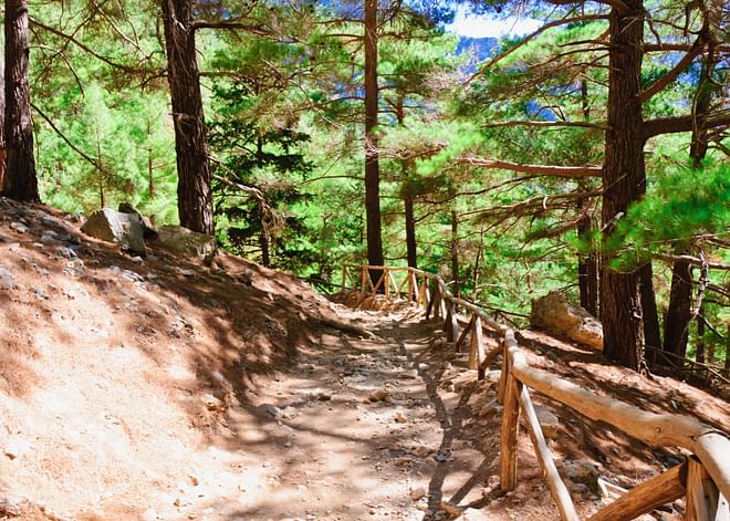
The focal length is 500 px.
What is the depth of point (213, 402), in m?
4.504
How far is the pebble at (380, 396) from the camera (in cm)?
555.5
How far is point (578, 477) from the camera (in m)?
3.299
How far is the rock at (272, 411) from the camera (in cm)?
491.8
